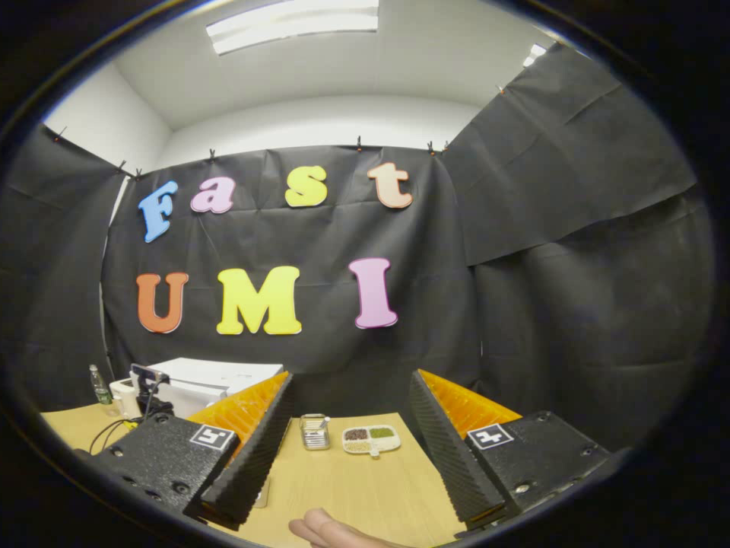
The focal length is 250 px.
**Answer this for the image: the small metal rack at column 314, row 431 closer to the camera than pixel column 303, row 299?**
Yes.

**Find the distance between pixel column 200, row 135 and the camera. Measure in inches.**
54.0in.

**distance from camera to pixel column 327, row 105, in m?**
1.495m.

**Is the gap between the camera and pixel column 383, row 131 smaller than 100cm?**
No.

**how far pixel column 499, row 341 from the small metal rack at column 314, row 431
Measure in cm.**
74.9cm.

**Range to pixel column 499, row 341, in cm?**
81.8cm.

